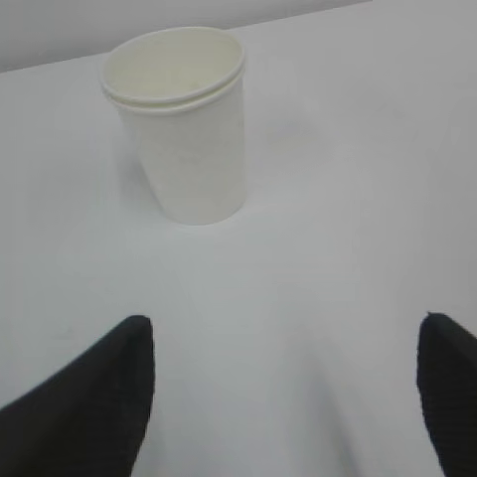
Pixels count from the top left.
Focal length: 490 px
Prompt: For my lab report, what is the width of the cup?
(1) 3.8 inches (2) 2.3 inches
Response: 2

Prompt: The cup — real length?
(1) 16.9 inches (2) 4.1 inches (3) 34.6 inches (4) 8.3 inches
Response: 2

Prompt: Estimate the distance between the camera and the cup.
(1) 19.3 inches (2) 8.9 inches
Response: 2

